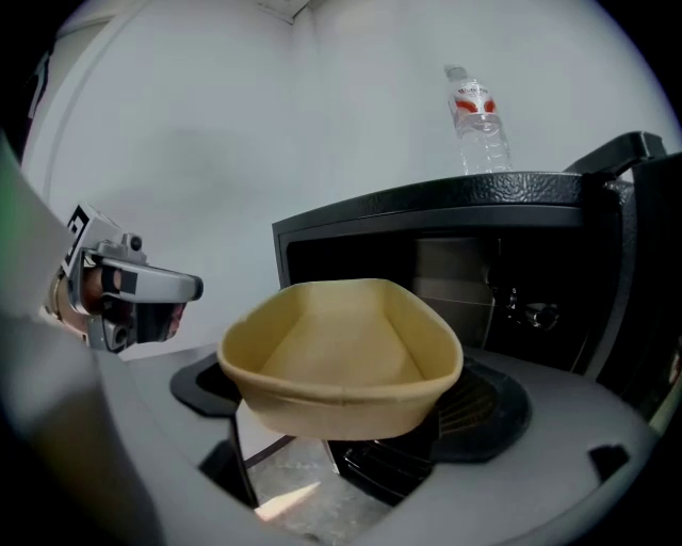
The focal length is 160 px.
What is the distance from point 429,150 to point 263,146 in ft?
1.881

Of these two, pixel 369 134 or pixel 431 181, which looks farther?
pixel 369 134

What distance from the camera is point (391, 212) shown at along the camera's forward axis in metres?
0.119

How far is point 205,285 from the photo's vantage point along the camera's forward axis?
405 millimetres

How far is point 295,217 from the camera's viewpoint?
199 mm

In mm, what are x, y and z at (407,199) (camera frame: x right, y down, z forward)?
(49, -52, 109)

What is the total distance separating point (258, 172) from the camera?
492 mm

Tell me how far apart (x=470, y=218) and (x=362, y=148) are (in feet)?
1.756

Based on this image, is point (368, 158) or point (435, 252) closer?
point (435, 252)

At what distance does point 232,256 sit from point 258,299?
173 millimetres

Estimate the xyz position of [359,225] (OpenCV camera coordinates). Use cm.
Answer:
(1.6, -4.0, 13.9)

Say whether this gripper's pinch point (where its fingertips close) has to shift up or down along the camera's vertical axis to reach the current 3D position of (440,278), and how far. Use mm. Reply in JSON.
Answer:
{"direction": "up", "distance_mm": 32}

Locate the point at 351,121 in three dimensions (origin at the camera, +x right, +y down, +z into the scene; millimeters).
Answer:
(33, -540, 458)

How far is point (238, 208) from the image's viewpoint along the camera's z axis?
0.461 m

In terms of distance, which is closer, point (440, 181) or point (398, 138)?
point (440, 181)

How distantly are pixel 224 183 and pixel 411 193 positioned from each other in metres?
0.577

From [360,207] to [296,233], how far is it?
0.332 ft

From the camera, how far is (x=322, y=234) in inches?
6.78

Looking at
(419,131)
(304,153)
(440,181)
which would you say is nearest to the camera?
(440,181)

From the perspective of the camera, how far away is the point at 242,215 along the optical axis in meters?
0.475

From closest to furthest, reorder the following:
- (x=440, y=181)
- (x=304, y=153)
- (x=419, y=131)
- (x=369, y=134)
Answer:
(x=440, y=181)
(x=419, y=131)
(x=369, y=134)
(x=304, y=153)

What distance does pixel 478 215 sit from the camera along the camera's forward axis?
0.080 metres

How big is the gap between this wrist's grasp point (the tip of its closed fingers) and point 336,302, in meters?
0.081

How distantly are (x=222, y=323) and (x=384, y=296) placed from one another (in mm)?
535

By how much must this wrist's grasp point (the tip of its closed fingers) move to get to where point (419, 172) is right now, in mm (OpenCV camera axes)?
(221, -324, 273)

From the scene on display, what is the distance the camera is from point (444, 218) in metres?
0.095

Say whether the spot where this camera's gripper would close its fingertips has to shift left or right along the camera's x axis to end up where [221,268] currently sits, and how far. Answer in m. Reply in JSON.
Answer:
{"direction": "left", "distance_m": 0.374}
